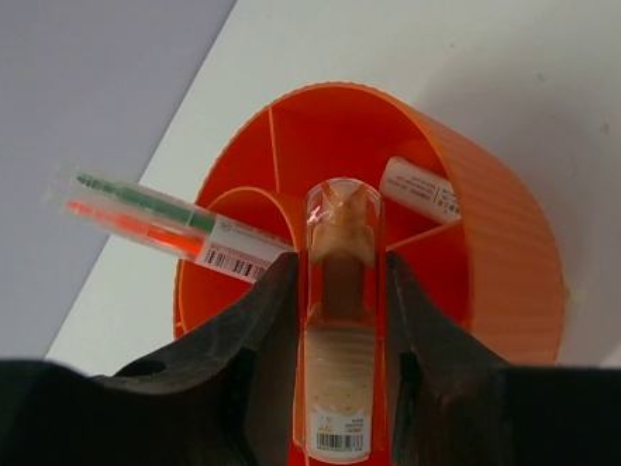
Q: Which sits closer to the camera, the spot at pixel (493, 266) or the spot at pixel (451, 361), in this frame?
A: the spot at pixel (451, 361)
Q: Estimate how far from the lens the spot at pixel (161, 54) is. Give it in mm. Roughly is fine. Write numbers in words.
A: four hundred thirty millimetres
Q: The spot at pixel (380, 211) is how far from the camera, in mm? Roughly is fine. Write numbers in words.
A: one hundred fifty-nine millimetres
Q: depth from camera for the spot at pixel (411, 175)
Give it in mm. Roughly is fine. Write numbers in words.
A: two hundred eleven millimetres
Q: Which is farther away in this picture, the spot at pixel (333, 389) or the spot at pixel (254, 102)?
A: the spot at pixel (254, 102)
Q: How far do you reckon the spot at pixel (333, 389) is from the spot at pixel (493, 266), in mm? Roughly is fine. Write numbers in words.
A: fifty-seven millimetres
